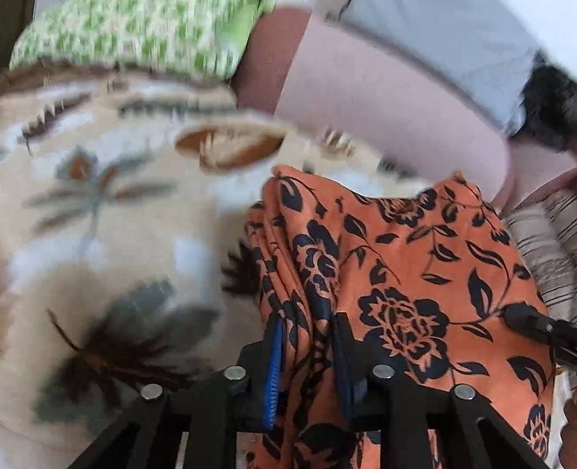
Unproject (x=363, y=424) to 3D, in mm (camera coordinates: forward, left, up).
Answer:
(59, -20, -52)

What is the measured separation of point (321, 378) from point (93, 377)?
169mm

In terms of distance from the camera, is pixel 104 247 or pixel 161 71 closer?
pixel 104 247

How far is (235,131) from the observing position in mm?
386

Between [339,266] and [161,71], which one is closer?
[339,266]

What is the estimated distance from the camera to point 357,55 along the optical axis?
456 mm

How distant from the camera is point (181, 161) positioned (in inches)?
12.19

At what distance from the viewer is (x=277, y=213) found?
0.499 ft

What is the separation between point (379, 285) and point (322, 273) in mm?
38

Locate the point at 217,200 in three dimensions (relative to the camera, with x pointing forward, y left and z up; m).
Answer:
(0.294, 0.080, 0.039)

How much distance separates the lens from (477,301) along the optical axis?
0.147 m

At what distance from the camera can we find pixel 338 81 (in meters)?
0.460

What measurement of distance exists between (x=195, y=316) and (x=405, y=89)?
22.48 inches

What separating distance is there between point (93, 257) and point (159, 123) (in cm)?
22.8

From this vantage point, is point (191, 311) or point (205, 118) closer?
point (191, 311)

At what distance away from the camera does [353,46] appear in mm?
460

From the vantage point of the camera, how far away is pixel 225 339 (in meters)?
0.204

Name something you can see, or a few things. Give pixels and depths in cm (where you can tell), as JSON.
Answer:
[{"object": "cushion", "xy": [375, 93], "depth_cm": 47.5}, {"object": "small garment", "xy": [416, 266]}, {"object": "cloth", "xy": [571, 238]}, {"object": "pillow", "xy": [142, 26]}, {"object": "cream blanket", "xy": [83, 221], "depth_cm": 21.1}]
